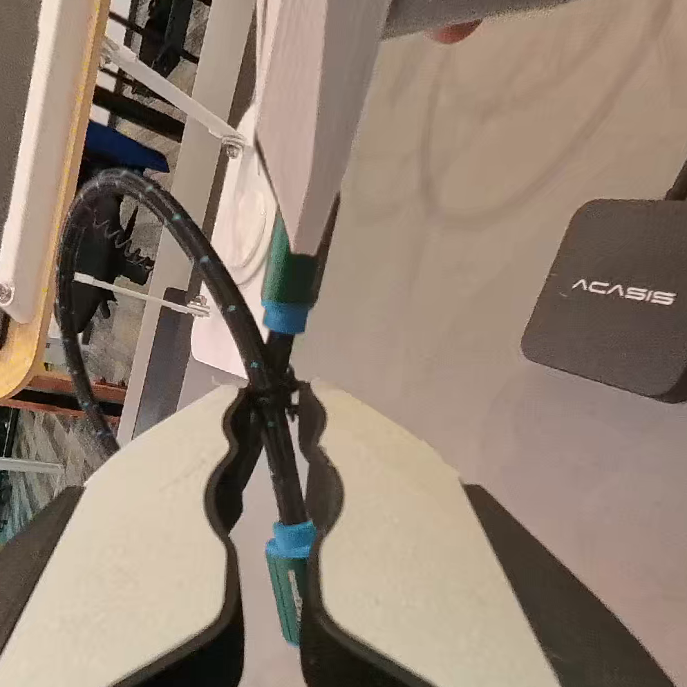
**Question:** Any idea how far the surface at column 164, row 647 is from the surface at column 369, row 444 in meters? Tell me briefly.
**Answer:** Estimated: 0.054 meters.

**Question:** how far away is the surface at column 164, row 647 from the camera in this shot
(in meters) Tell me briefly.
**Answer:** Around 0.060 meters.

**Question:** is the surface at column 103, row 241 further away than 3 meters from cam
Yes or no?
**Answer:** no

**Question:** How far away does the surface at column 153, row 369 sit from the point where this was shot in meters? Tell me briefly.
**Answer:** Around 0.619 meters.

**Question:** Please tell me the depth of the surface at column 273, row 302 as seen from the camera. (in meters) Tell me briefly.
**Answer:** It's about 0.127 meters away.

**Question:** What's the depth to the surface at column 369, row 444 in meters? Tell me briefly.
**Answer:** 0.104 meters from the camera.

**Question:** Out of the surface at column 353, row 661 and the surface at column 531, row 383, which one is the farther away? Tell me briefly.
**Answer:** That's the surface at column 531, row 383.

